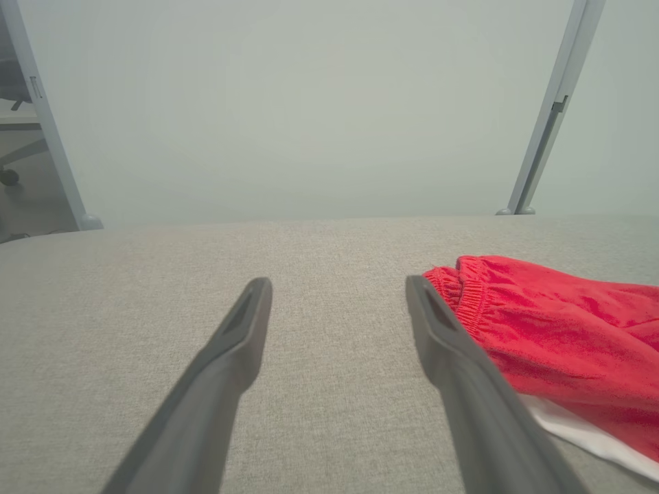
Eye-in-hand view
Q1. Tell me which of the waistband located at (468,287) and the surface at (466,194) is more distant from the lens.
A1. surface at (466,194)

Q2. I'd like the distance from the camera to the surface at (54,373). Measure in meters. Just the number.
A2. 0.226

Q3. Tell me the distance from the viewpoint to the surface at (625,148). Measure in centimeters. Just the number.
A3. 79.0

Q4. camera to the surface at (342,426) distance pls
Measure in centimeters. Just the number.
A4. 19.7

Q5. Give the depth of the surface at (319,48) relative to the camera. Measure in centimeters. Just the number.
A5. 61.5

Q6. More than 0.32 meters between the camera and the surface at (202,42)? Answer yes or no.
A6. yes

